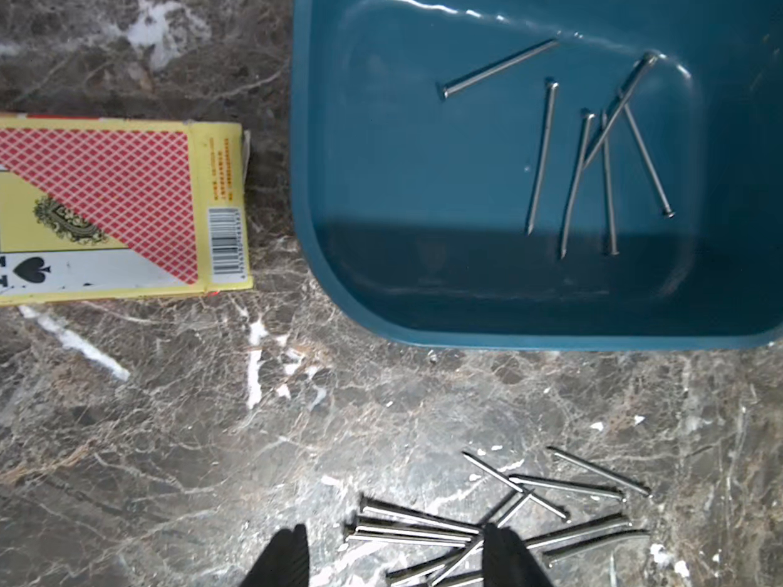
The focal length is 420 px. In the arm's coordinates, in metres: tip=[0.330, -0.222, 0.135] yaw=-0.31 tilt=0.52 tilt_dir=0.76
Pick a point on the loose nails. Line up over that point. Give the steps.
Loose nails: pixel (418, 515)
Where the gripper would land: (335, 414)
Error right in the image ≈ 0.043 m
Error up in the image ≈ -0.053 m
Image right, in the arm's axes = (cos(yaw), sin(yaw)) = (cos(-0.31), sin(-0.31)) = (0.952, -0.305)
Image up, in the arm's axes = (-sin(yaw), cos(yaw)) = (0.305, 0.952)
Move = error right × image right + error up × image up = 0.043 × (0.952, -0.305) + (-0.053) × (0.305, 0.952) = (0.025, -0.064) m
New position = tip + move = (0.330, -0.222) + (0.025, -0.064) = (0.355, -0.286) m
Length of the move = √(0.025² + (-0.064)²) = 0.069 m
Lined up to begin with (within 0.02 m)? 0.069 ≥ 0.02, so no
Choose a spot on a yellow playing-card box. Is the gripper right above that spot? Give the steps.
Yellow playing-card box: pixel (86, 204)
Where the gripper would land: (335, 414)
Error right in the image ≈ -0.097 m
Error up in the image ≈ 0.087 m
Image right, in the arm's axes = (cos(yaw), sin(yaw)) = (cos(-0.31), sin(-0.31)) = (0.952, -0.305)
Image up, in the arm's axes = (-sin(yaw), cos(yaw)) = (0.305, 0.952)
Move = error right × image right + error up × image up = -0.097 × (0.952, -0.305) + 0.087 × (0.305, 0.952) = (-0.066, 0.112) m
New position = tip + move = (0.330, -0.222) + (-0.066, 0.112) = (0.264, -0.110) m
Length of the move = √((-0.066)² + 0.112²) = 0.130 m
Lined up (within 0.02 m)? 0.130 ≥ 0.02, so no
